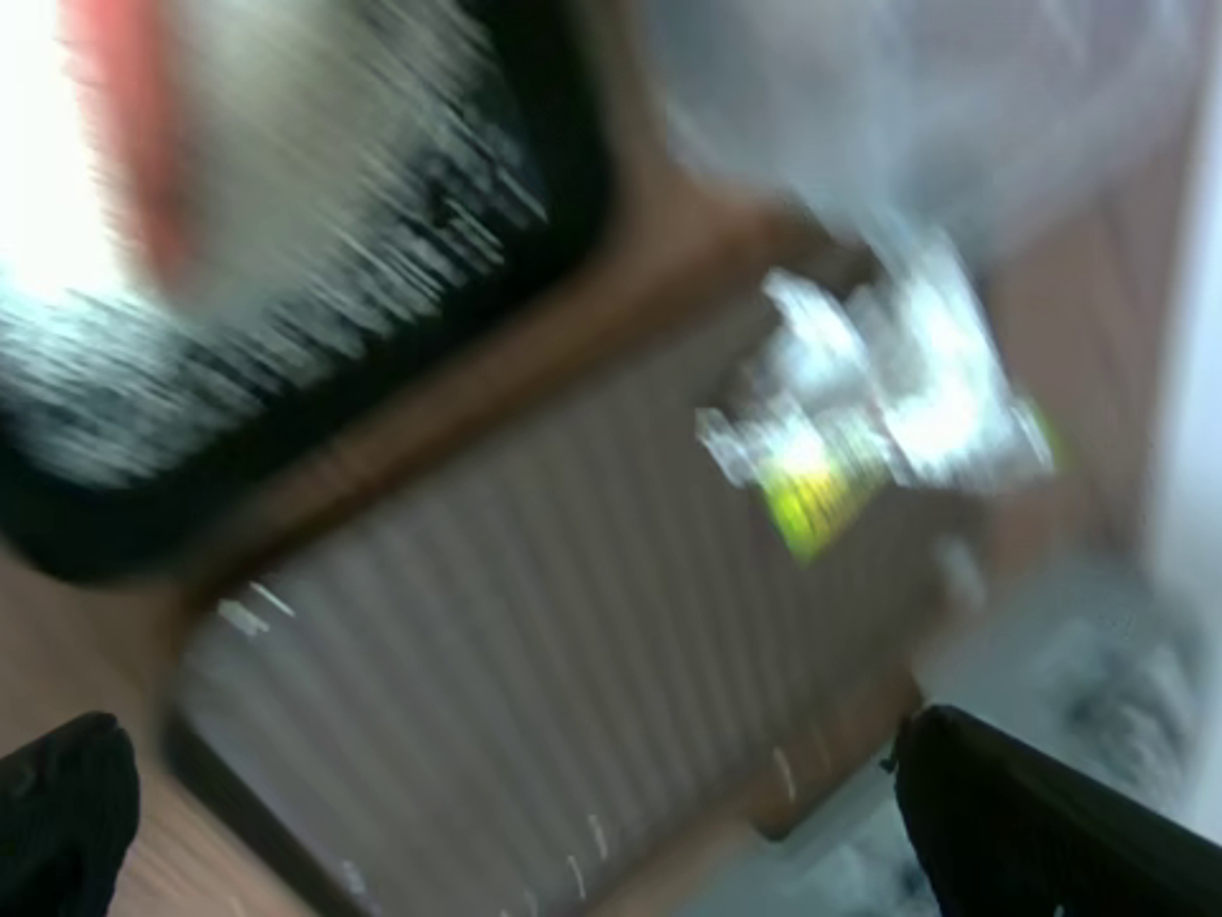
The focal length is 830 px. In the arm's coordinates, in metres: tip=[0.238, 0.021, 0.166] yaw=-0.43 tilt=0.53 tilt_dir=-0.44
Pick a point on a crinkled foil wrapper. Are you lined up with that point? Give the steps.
Crinkled foil wrapper: pixel (874, 393)
Going straight down, the gripper lands at: (188, 337)
Gap right in the picture ≈ 0.304 m
Gap up in the picture ≈ -0.073 m
Picture right, in the arm's axes = (cos(yaw), sin(yaw)) = (cos(-0.43), sin(-0.43)) = (0.909, -0.417)
Picture up, in the arm's axes = (-sin(yaw), cos(yaw)) = (0.417, 0.909)
Move = gap right * picture right + gap up * picture up = 0.304 * (0.909, -0.417) + (-0.073) * (0.417, 0.909) = (0.246, -0.193) m
New position = tip + move = (0.238, 0.021) + (0.246, -0.193) = (0.484, -0.172) m
Distance to move = sqrt(0.246^2 + (-0.193)^2) = 0.313 m
Lined up (within 0.02 m)? 0.313 >= 0.02, so no
